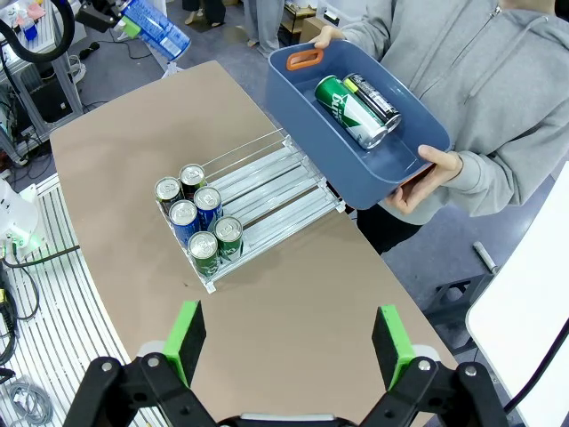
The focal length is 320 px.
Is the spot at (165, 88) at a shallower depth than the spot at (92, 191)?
No
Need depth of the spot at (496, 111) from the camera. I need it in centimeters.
45 cm
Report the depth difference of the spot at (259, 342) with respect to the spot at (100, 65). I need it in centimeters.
-143 cm
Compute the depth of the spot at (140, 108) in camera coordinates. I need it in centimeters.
83 cm
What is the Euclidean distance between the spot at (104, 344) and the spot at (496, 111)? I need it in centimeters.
100 cm
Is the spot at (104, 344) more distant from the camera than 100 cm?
No
